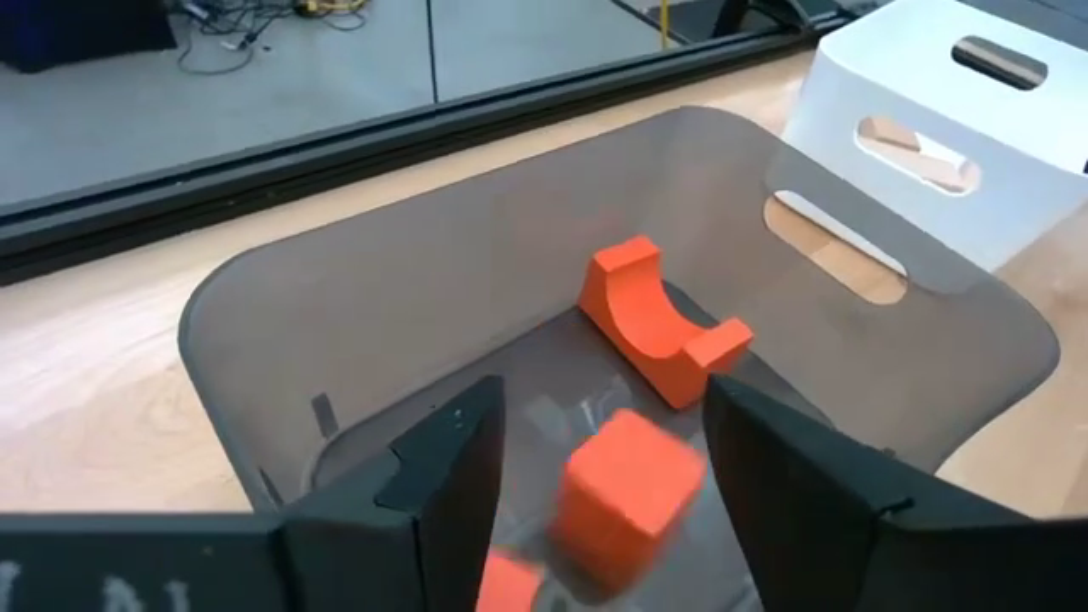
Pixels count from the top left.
A laser rangefinder at the camera fires one pulse that strikes both the red arch-shaped block at pixel 655,318 and the red cube at pixel 628,487. Does the reflection off the red arch-shaped block at pixel 655,318 come back earlier?
no
If the lens is focused on the red cube at pixel 628,487, should I tell the photographer to turn the focus nearer or farther to sharpen the red arch-shaped block at pixel 655,318?
farther
